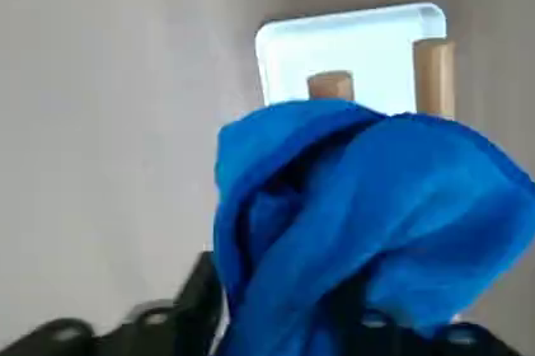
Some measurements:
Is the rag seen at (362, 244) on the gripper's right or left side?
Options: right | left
right
